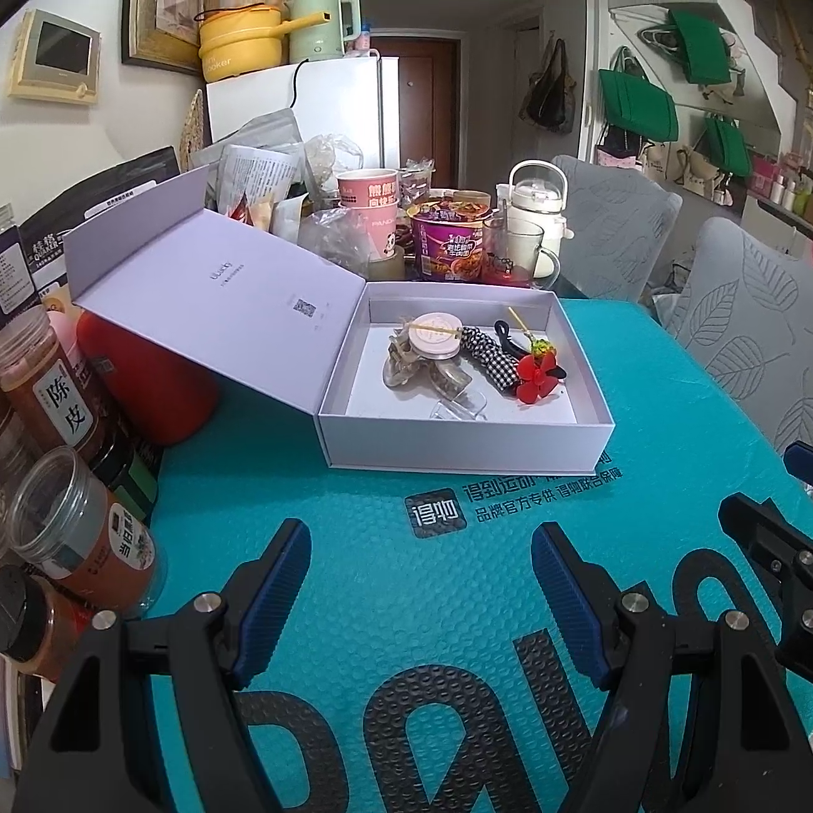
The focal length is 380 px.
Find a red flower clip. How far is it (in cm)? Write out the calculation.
Position in the image: (538, 385)
Endpoints: (533, 357), (538, 398)
Size in the image = sqrt((538 - 533)^2 + (398 - 357)^2) = 41 px
True size: about 3.9 cm
Depth = focal length * true size / size in the image = 380 * 3.9 / 41 = 36.1 cm
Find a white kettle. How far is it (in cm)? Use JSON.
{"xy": [538, 201], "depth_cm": 48.2}
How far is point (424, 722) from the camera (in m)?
0.169
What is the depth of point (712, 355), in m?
0.459
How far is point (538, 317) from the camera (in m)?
0.428
